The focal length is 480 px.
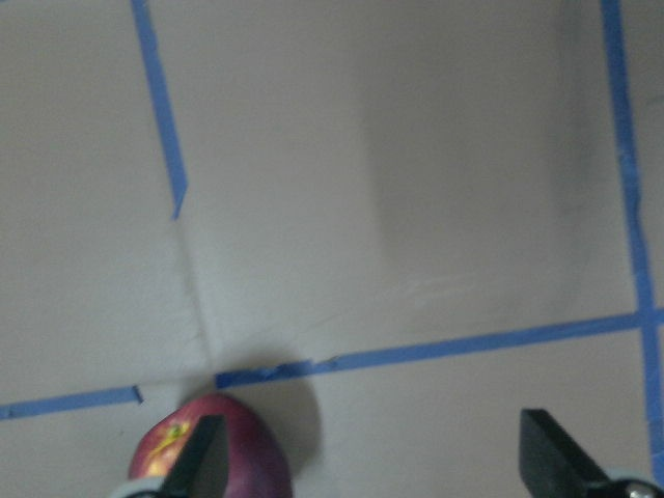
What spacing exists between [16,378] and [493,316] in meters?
0.287

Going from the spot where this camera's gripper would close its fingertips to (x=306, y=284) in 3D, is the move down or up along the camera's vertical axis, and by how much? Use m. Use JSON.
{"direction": "up", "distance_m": 0.037}

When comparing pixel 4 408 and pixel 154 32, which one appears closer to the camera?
pixel 154 32

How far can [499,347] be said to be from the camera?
275 millimetres

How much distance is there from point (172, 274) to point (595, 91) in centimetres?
25.1

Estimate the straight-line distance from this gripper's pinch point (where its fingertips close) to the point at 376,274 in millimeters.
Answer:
120

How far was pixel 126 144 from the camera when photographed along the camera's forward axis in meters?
0.268

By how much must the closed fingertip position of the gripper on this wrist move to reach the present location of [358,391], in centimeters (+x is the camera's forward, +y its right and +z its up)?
(12.2, 0.2, -2.6)

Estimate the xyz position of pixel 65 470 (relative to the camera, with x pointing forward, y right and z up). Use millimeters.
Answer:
(299, -167, -138)

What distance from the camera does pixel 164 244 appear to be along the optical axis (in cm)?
27.5

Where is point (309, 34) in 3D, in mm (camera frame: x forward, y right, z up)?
(256, -13, 114)

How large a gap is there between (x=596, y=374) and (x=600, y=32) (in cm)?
18.6

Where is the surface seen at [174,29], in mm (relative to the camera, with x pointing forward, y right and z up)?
(258, -85, 118)

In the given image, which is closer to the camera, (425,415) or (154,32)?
(154,32)

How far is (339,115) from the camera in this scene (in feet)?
0.855

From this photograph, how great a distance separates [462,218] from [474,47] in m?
0.090

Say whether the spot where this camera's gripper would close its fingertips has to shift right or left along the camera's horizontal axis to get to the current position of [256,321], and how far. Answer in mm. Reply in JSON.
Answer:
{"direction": "left", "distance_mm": 56}

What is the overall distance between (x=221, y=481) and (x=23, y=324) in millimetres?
214

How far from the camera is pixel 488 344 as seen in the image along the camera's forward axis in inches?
10.82

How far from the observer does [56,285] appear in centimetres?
28.2

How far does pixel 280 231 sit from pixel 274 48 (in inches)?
3.88

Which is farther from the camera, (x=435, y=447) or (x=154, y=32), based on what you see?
(x=435, y=447)

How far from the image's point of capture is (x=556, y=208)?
262mm

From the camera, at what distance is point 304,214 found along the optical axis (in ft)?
0.882

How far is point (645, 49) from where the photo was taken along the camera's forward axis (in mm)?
249
